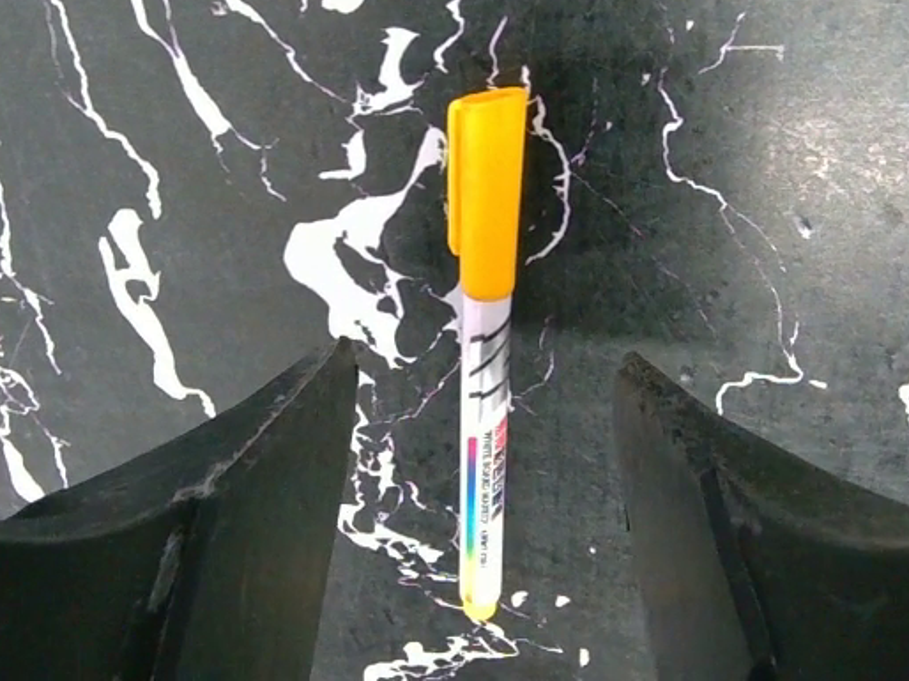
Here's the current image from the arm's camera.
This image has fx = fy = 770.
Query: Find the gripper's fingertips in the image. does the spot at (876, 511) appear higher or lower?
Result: Lower
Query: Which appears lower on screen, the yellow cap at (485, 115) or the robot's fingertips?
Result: The robot's fingertips
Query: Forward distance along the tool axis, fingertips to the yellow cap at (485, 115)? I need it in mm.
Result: ~24 mm
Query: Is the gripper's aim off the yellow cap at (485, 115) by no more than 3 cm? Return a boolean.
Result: False
